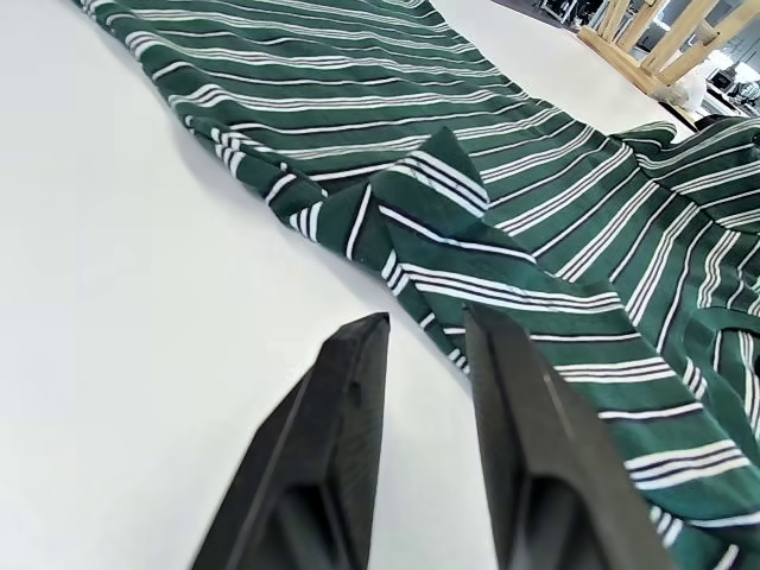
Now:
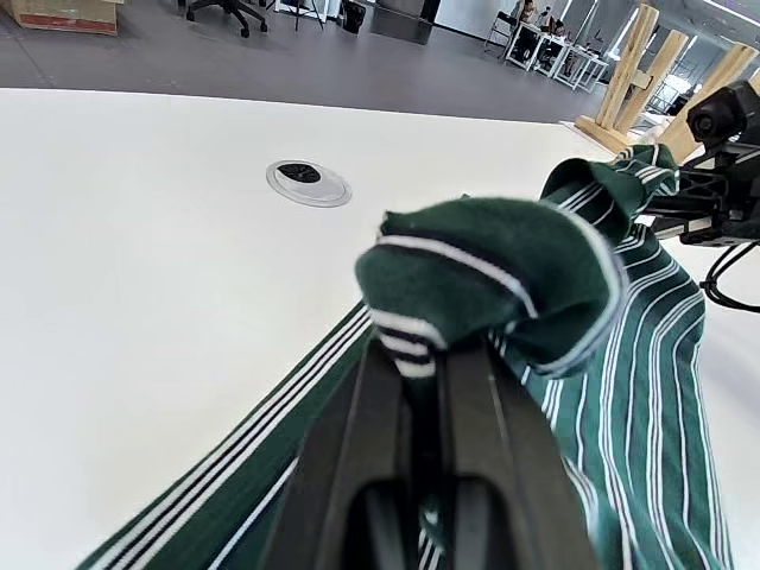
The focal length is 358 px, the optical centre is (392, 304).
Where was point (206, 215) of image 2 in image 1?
out of view
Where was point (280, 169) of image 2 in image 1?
out of view
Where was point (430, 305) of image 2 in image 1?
moved
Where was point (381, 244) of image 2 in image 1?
moved
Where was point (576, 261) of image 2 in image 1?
moved
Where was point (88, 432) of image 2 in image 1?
[76, 32]
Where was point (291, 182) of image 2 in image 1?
out of view
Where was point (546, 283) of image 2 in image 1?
moved
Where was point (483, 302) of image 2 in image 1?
moved
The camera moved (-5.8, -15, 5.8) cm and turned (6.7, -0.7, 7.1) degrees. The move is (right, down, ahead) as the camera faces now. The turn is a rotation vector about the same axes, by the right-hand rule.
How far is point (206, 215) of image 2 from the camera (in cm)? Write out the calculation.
Same point in image 1: out of view, so can't triangulate
Estimated depth ~ 26.4 cm
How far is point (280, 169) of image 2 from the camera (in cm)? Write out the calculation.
Same point in image 1: out of view, so can't triangulate
Estimated depth ~ 33.5 cm
